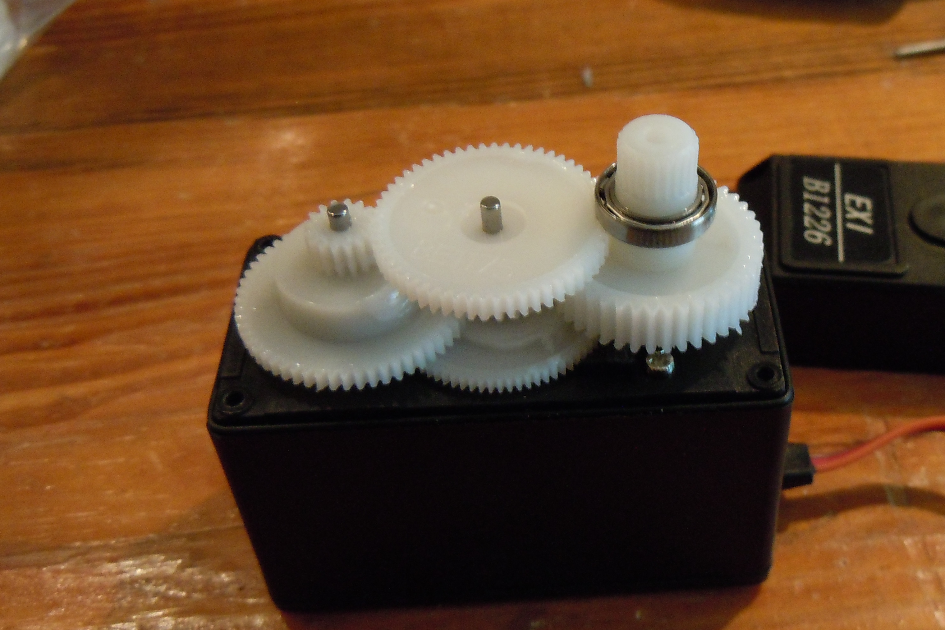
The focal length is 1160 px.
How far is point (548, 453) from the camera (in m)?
0.127
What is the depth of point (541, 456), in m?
0.127
